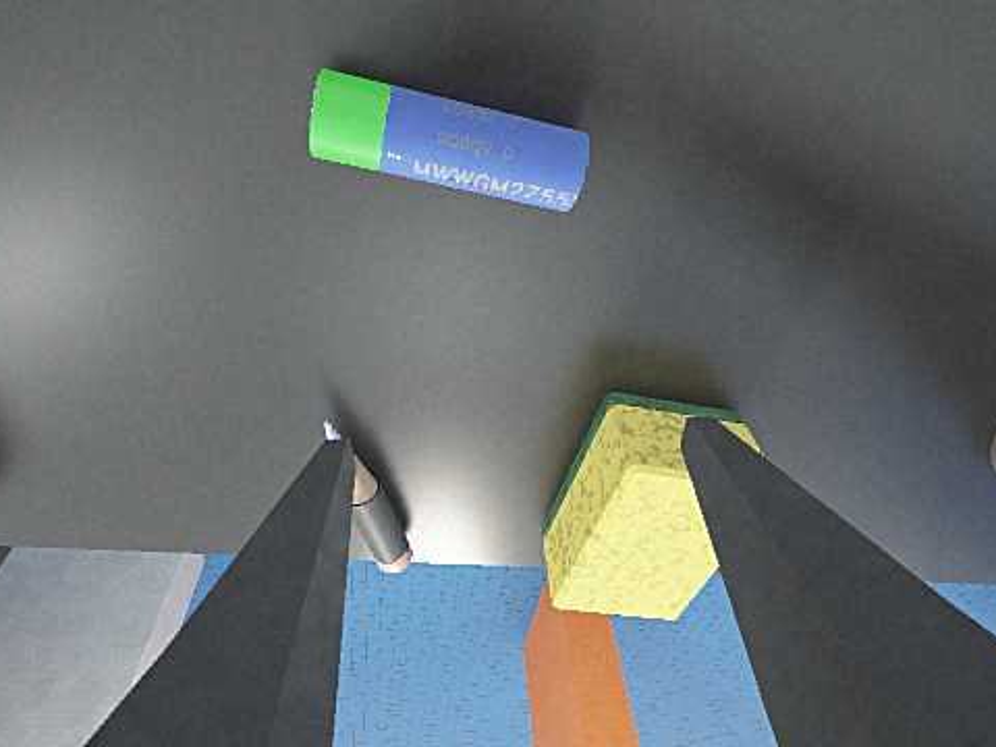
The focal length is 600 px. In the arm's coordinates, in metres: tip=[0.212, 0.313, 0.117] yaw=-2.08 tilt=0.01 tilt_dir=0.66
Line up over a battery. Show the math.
Battery: pixel (447, 142)
Going straight down, the gripper lands at: (490, 225)
Error right in the picture ≈ -0.011 m
Error up in the picture ≈ 0.032 m
Picture right, in the arm's axes = (cos(yaw), sin(yaw)) = (cos(-2.08), sin(-2.08)) = (-0.487, -0.873)
Picture up, in the arm's axes = (-sin(yaw), cos(yaw)) = (0.873, -0.487)
Move = error right × picture right + error up × picture up = -0.011 × (-0.487, -0.873) + 0.032 × (0.873, -0.487) = (0.033, -0.006) m
New position = tip + move = (0.212, 0.313) + (0.033, -0.006) = (0.245, 0.307) m
Length of the move = √(0.033² + (-0.006)²) = 0.034 m
Lined up before moving (within 0.02 m)? 0.034 ≥ 0.02, so no
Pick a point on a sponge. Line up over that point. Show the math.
Sponge: pixel (631, 513)
Going straight down, the gripper lands at: (490, 225)
Error right in the picture ≈ 0.046 m
Error up in the picture ≈ -0.092 m
Picture right, in the arm's axes = (cos(yaw), sin(yaw)) = (cos(-2.08), sin(-2.08)) = (-0.487, -0.873)
Picture up, in the arm's axes = (-sin(yaw), cos(yaw)) = (0.873, -0.487)
Move = error right × picture right + error up × picture up = 0.046 × (-0.487, -0.873) + (-0.092) × (0.873, -0.487) = (-0.103, 0.005) m
New position = tip + move = (0.212, 0.313) + (-0.103, 0.005) = (0.109, 0.318) m
Length of the move = √((-0.103)² + 0.005²) = 0.103 m
Lined up before moving (within 0.02 m)? 0.103 ≥ 0.02, so no
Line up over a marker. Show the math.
Marker: pixel (376, 519)
Going straight down, the gripper lands at: (490, 225)
Error right in the picture ≈ -0.050 m
Error up in the picture ≈ -0.120 m
Picture right, in the arm's axes = (cos(yaw), sin(yaw)) = (cos(-2.08), sin(-2.08)) = (-0.487, -0.873)
Picture up, in the arm's axes = (-sin(yaw), cos(yaw)) = (0.873, -0.487)
Move = error right × picture right + error up × picture up = -0.050 × (-0.487, -0.873) + (-0.120) × (0.873, -0.487) = (-0.080, 0.102) m
New position = tip + move = (0.212, 0.313) + (-0.080, 0.102) = (0.132, 0.415) m
Length of the move = √((-0.080)² + 0.102²) = 0.130 m
Lined up before moving (within 0.02 m)? 0.130 ≥ 0.02, so no
